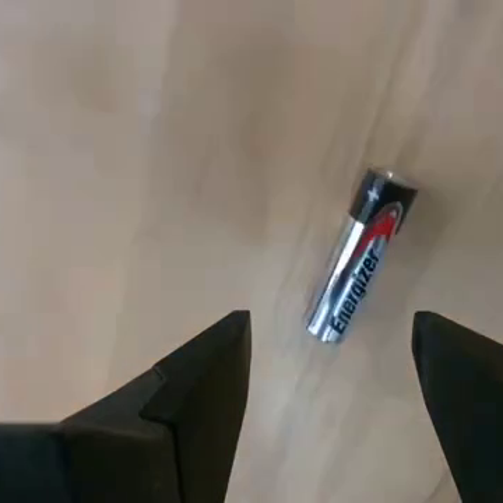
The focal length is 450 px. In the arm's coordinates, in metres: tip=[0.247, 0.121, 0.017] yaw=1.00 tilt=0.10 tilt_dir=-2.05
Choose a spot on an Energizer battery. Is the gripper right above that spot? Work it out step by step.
Energizer battery: at (359, 256)
Spot straight below the gripper: (341, 293)
Gap right in the picture: about 0.005 m
Gap up in the picture: about 0.011 m
Picture right, in the arm's axes = (cos(yaw), sin(yaw)) = (cos(1.00), sin(1.00)) = (0.540, 0.841)
Picture up, in the arm's axes = (-sin(yaw), cos(yaw)) = (-0.841, 0.540)
Move = gap right * picture right + gap up * picture up = 0.005 * (0.540, 0.841) + 0.011 * (-0.841, 0.540) = (-0.007, 0.010) m
New position = tip + move = (0.247, 0.121) + (-0.007, 0.010) = (0.240, 0.131) m
Length of the move = sqrt((-0.007)^2 + 0.010^2) = 0.012 m
Lined up (within 0.02 m)? 0.012 < 0.02, so yes
